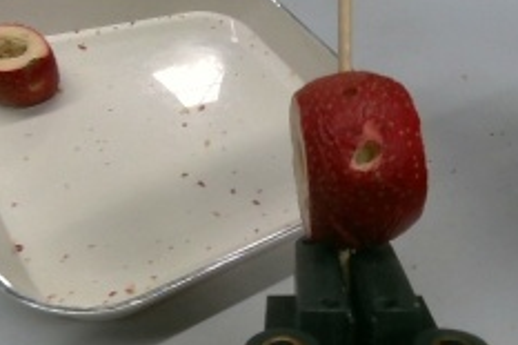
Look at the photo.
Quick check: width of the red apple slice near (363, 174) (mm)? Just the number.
19
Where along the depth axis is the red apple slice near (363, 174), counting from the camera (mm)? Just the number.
73
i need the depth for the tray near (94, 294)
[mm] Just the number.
138
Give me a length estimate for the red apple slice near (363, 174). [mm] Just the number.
29
